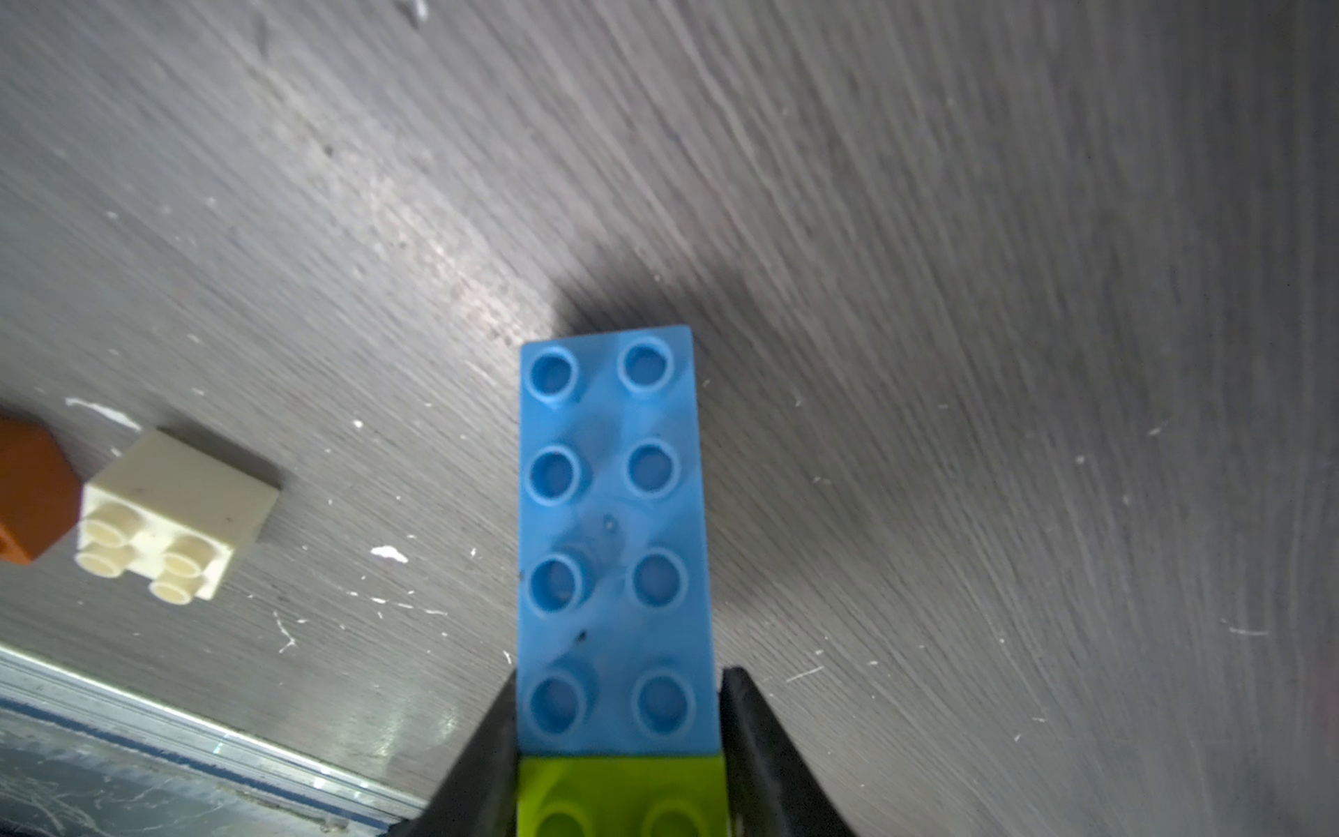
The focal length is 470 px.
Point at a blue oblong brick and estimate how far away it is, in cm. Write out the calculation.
Position in the image: (616, 507)
Endpoints: (520, 552), (705, 539)
Span in the image = sqrt((705 - 520)^2 + (552 - 539)^2) = 185 px
Actual span: about 2.8 cm
Depth = focal length * actual span / span in the image = 470 * 2.8 / 185 = 7.1 cm
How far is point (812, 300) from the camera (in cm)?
9.0
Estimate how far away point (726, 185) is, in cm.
7.9
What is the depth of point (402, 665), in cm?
18.8
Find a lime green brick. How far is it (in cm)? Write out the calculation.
Position in the image: (616, 792)
Endpoints: (516, 794), (727, 794)
Span in the image = 727 - 516 = 211 px
Actual span: about 2.9 cm
Depth = focal length * actual span / span in the image = 470 * 2.9 / 211 = 6.5 cm
